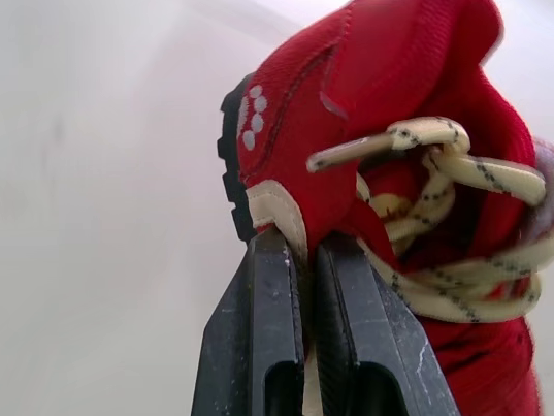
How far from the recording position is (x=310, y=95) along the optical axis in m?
0.083

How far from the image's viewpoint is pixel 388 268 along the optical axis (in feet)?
0.287

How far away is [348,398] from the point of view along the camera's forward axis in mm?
62

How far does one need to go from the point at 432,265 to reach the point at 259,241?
4.0 cm

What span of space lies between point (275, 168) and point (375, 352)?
0.138ft

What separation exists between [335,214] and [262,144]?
2.3 cm

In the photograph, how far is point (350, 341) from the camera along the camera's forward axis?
63 millimetres

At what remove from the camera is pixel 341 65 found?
0.081 meters

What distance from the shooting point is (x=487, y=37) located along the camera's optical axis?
3.38 inches

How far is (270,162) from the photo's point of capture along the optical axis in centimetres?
8.8

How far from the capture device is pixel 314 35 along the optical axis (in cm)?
8.9

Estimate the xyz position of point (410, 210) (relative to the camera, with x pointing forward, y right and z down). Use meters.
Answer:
(0.092, 0.029, 0.000)

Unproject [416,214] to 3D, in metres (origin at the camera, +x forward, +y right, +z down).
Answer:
(0.092, 0.031, 0.001)

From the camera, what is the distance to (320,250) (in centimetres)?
8.2

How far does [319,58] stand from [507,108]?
44 mm

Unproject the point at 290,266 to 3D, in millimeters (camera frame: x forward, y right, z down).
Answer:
(76, 2, 11)

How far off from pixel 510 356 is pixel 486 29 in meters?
0.072

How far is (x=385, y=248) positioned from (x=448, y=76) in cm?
4.0
